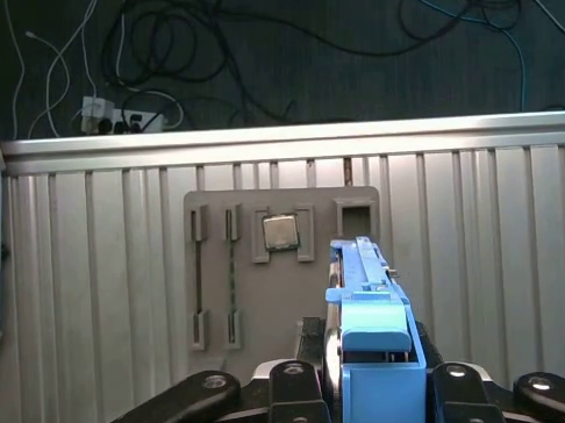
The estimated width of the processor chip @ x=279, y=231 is 3.4 cm.
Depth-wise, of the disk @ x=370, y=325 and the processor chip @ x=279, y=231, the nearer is the disk.
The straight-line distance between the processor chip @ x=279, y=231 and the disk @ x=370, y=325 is 36.8 cm.
